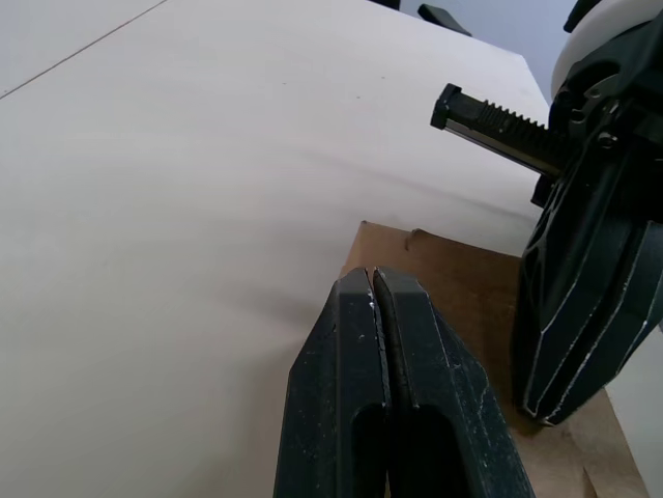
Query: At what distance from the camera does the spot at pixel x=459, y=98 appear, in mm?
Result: about 139 mm
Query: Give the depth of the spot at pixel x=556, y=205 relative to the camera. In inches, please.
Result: about 4.1 in
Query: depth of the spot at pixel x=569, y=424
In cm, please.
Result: about 9.3 cm
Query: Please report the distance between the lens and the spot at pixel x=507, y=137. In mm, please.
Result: about 134 mm
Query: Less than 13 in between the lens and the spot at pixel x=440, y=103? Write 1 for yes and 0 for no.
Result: 1
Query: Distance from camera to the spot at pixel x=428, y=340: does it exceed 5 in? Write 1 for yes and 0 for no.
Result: 0
